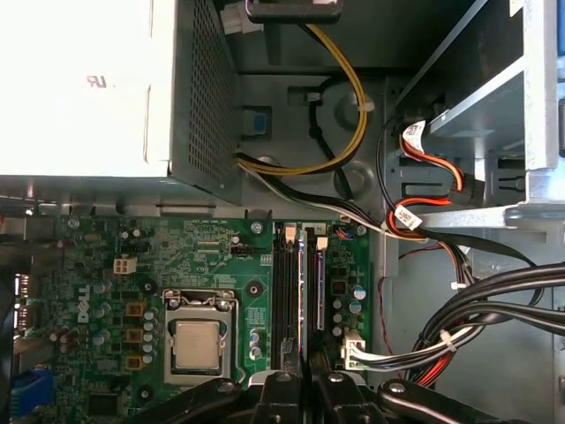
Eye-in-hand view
Say which is more distant from the camera: the spot at [503, 368] or the spot at [556, 160].
=> The spot at [503, 368]
which is nearer, the spot at [22, 49] or the processor socket near [199, 345]
=> The spot at [22, 49]
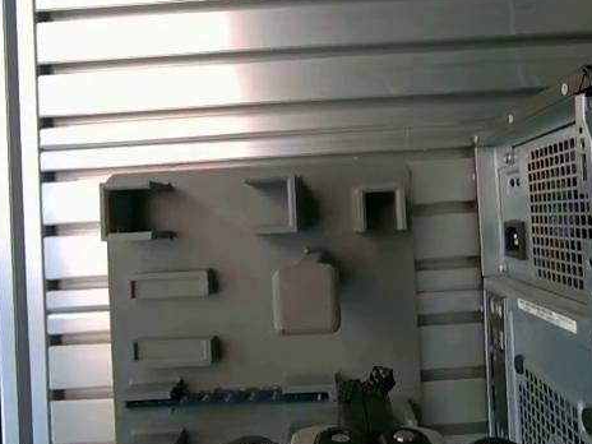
Say which is more distant from the camera: the spot at [329, 286] or the spot at [352, 51].
=> The spot at [352, 51]
which is nearer, the spot at [319, 327] or the spot at [158, 436]
=> The spot at [319, 327]
